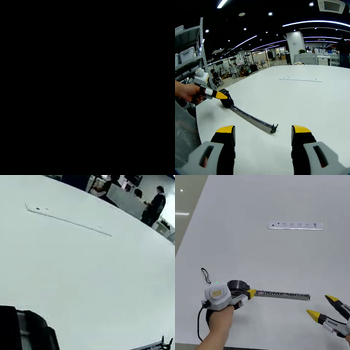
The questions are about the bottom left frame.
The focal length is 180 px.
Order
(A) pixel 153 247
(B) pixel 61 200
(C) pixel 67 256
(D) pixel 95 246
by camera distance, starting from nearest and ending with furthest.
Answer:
1. (C) pixel 67 256
2. (D) pixel 95 246
3. (B) pixel 61 200
4. (A) pixel 153 247

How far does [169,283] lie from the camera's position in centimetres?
60.0

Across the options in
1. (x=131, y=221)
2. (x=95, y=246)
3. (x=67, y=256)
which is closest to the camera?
(x=67, y=256)

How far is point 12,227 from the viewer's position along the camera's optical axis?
31.2 centimetres

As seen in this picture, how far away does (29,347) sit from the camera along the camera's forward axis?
0.078m

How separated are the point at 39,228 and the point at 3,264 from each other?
0.159 meters

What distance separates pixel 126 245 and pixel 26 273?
1.444ft

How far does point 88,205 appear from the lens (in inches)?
31.05

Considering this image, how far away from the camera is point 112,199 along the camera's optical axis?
1.900 meters

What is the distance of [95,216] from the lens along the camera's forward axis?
70.3 cm

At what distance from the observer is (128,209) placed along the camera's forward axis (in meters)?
2.093

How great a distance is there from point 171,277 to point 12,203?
2.086ft

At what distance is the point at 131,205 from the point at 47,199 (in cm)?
174.1

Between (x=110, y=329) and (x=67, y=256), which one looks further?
(x=67, y=256)

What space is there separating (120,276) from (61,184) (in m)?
0.726

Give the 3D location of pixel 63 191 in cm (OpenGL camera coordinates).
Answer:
(-9.3, 33.3, -79.5)

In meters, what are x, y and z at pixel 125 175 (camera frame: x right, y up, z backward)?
(1.106, 2.103, -4.043)

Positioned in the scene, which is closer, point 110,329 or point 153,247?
point 110,329

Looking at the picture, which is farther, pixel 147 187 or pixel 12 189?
pixel 147 187

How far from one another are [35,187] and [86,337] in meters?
0.587

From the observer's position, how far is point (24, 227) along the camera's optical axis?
333mm

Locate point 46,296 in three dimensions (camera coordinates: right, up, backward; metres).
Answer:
(-0.053, -0.044, -0.223)

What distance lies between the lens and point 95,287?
11.96 inches
